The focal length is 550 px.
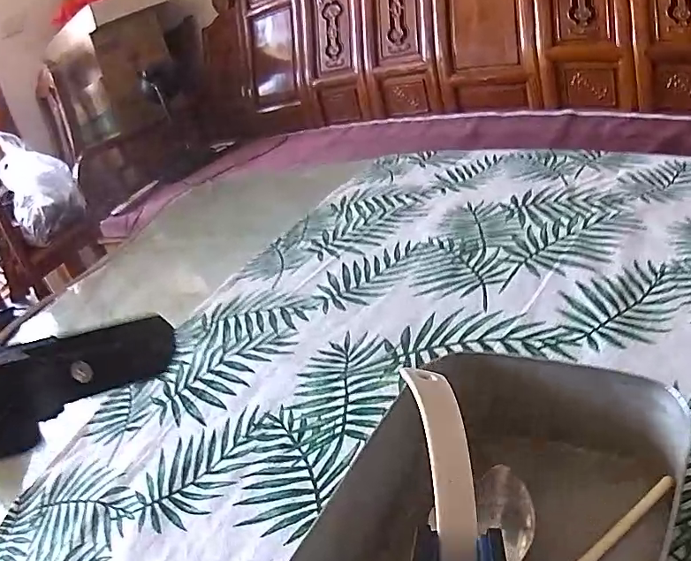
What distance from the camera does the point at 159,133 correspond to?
174.8 cm

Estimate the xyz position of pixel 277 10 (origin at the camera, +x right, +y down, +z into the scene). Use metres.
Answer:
(-0.247, -0.864, 1.574)

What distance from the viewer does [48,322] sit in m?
0.684

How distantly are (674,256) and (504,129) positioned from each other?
77.5cm

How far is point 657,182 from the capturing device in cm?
45.3

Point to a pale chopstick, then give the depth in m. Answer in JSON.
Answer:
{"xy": [611, 536], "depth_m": 0.182}

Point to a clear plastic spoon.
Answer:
(507, 512)

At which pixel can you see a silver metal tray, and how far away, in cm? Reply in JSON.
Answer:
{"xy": [370, 485], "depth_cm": 20.8}

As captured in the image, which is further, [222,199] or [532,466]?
[222,199]

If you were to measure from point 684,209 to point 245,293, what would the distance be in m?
0.394

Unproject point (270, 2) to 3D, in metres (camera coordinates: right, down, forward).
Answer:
(-0.274, -0.900, 1.581)

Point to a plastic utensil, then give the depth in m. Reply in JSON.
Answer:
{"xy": [448, 452], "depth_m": 0.129}

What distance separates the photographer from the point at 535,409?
0.231 m

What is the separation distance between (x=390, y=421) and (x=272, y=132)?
1.642 meters

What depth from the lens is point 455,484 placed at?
0.121 metres

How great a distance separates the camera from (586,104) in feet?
3.619

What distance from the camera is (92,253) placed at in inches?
66.23

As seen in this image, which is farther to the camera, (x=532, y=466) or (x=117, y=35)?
(x=117, y=35)

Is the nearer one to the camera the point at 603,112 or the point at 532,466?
the point at 532,466

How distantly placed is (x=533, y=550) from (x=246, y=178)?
2.565 ft

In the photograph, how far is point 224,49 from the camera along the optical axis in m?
1.765
